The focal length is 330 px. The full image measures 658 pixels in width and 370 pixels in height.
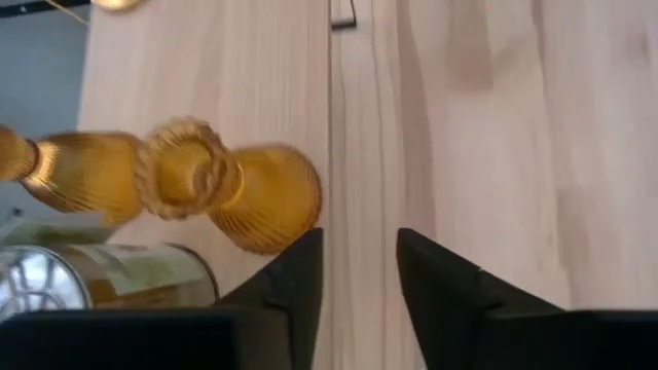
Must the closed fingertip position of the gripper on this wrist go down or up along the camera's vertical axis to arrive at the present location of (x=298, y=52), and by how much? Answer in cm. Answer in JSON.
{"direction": "up", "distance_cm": 11.0}

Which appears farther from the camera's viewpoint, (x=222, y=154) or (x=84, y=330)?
(x=222, y=154)

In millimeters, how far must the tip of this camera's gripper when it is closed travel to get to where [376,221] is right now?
232

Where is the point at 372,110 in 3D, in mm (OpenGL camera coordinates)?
(44, 84, -360)

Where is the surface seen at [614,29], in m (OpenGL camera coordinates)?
(0.278, 0.157, -0.324)

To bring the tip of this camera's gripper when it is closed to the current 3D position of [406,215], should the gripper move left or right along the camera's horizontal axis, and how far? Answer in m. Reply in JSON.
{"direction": "right", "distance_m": 0.065}

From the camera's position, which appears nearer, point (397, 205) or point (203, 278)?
point (203, 278)

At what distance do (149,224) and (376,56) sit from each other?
0.935 feet

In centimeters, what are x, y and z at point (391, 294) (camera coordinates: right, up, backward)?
(5.8, -10.3, -32.4)

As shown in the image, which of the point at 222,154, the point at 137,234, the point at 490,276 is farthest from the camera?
the point at 137,234

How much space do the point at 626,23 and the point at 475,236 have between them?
0.26 meters

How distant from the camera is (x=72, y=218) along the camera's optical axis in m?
0.16

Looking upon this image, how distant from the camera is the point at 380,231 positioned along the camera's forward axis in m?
0.34

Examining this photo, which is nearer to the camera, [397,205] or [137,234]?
[137,234]

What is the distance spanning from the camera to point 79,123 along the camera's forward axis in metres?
0.25

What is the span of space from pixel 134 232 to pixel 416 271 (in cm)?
20.9

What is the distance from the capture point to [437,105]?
0.35 metres

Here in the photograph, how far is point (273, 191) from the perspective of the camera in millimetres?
174

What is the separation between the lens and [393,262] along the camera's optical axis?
1.078ft

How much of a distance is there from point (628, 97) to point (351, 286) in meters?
0.32

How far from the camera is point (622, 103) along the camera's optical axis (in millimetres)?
311

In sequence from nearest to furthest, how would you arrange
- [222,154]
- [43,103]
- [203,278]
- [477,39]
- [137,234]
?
[222,154]
[203,278]
[137,234]
[477,39]
[43,103]

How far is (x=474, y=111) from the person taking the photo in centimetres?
33.8

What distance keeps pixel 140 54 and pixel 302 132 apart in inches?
5.79

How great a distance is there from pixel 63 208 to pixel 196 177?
134mm

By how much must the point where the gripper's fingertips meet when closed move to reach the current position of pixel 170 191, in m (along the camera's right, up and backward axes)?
(-0.070, 0.018, -0.013)

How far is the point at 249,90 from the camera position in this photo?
226mm
